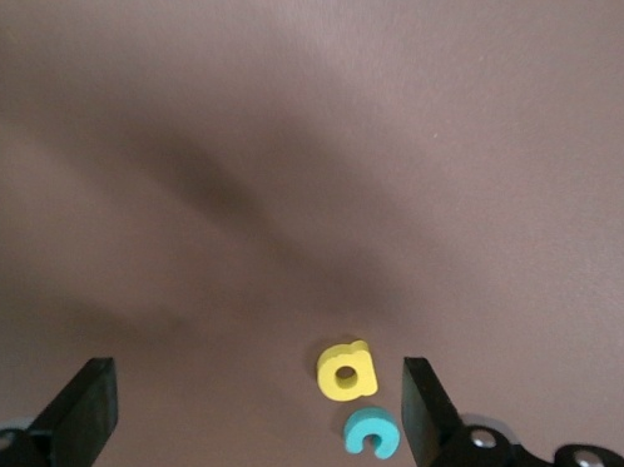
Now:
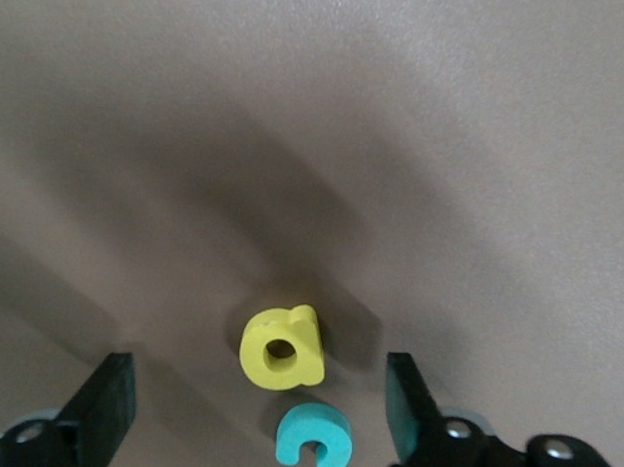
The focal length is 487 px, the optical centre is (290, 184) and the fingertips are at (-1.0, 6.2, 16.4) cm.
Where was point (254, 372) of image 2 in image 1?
[329, 390]
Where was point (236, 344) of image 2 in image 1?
[314, 373]
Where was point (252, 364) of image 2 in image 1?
[327, 385]
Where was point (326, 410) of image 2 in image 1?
[379, 411]
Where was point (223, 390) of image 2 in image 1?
[308, 404]
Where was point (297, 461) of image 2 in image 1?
[361, 449]
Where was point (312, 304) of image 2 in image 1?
[364, 337]
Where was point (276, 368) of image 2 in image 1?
[344, 386]
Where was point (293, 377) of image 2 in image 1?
[356, 391]
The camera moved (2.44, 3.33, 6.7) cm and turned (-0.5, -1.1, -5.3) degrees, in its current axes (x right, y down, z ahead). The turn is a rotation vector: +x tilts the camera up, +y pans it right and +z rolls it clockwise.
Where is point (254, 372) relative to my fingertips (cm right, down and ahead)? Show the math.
Match in image 1: (329, 390)
Lens distortion: small
With the camera's turn undone = (329, 390) rotated by (0.5, 1.1, 5.3) degrees = (319, 388)
Shift in x = 319 − 254 = 65 px
Pixels from centre = 319 − 290 = 29 px
Depth = (focal length × move right − pixels from centre × move ahead) ÷ shift = (487 × 2.44 − 29 × 6.7) ÷ 65 = (1188.28 − 194.3) ÷ 65 = 993.98 ÷ 65 = 15.3 cm
Right of the camera = (x − centre x) × depth ÷ focal length = (254 − 290) × 15.3 ÷ 487 = -1.1 cm
Down from the camera = (y − centre y) × depth ÷ focal length = (372 − 184) × 15.3 ÷ 487 = 5.9 cm
From the fingertips = (right, down, depth) − fingertips = (-1.1, 5.9, 15.3) − (-1.0, 6.2, 16.4) = (-0.1, -0.3, -1.1) cm
Between the fingers? yes
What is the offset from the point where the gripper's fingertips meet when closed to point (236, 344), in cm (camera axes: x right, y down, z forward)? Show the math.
Match in image 1: (314, 373)
Lens distortion: small
With the camera's turn undone = (314, 373) rotated by (0.5, 1.1, 5.3) degrees = (306, 370)
Shift in x = 306 − 236 = 70 px
Pixels from centre = 306 − 290 = 16 px
Depth = (focal length × move right − pixels from centre × move ahead) ÷ shift = (487 × 2.44 − 16 × 6.7) ÷ 70 = (1188.28 − 107.2) ÷ 70 = 1081.08 ÷ 70 = 15.4 cm
Right of the camera = (x − centre x) × depth ÷ focal length = (236 − 290) × 15.4 ÷ 487 = -1.7 cm
Down from the camera = (y − centre y) × depth ÷ focal length = (344 − 184) × 15.4 ÷ 487 = 5.1 cm
From the fingertips = (right, down, depth) − fingertips = (-1.7, 5.1, 15.4) − (-1.0, 6.2, 16.4) = (-0.7, -1.1, -1.0) cm
Between the fingers? maybe
